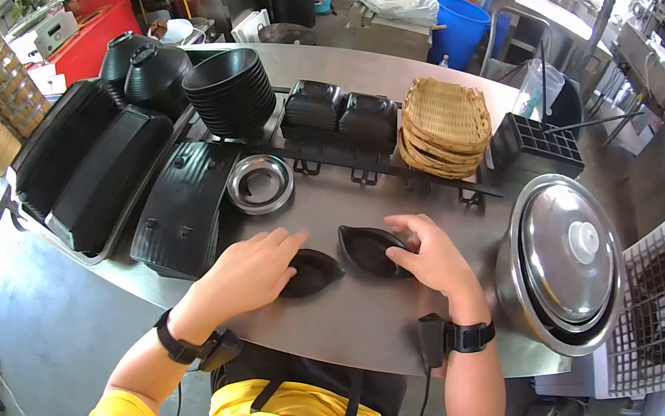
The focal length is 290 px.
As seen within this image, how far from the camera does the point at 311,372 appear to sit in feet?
1.82

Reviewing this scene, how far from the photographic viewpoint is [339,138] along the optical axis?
49.2cm

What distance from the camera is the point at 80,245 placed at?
327mm

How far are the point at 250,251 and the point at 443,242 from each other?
23.5 cm

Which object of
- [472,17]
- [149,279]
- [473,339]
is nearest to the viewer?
[473,339]

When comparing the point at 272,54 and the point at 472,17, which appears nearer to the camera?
the point at 272,54

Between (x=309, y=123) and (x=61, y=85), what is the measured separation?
6.098 feet

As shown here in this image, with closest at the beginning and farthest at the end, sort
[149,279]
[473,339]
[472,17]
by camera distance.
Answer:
1. [473,339]
2. [149,279]
3. [472,17]

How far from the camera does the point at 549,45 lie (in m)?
1.14

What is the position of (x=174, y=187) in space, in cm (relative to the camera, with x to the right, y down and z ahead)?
(-22.9, -2.8, 37.8)

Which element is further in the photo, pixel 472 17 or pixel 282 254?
pixel 472 17

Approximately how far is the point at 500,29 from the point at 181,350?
214.6 centimetres

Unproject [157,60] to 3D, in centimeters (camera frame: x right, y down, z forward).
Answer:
(-34.4, -29.3, 44.6)

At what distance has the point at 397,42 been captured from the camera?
1627 mm

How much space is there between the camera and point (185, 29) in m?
1.40

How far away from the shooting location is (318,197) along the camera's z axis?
47.7 cm

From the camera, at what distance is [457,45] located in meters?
1.69

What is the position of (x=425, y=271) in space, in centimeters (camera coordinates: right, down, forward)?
(11.6, 7.9, 34.4)

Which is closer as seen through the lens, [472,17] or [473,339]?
[473,339]

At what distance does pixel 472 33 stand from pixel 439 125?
6.199 feet

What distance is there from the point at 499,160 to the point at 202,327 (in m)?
0.54

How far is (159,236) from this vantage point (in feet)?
1.14

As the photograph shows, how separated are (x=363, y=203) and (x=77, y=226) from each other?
0.48 m
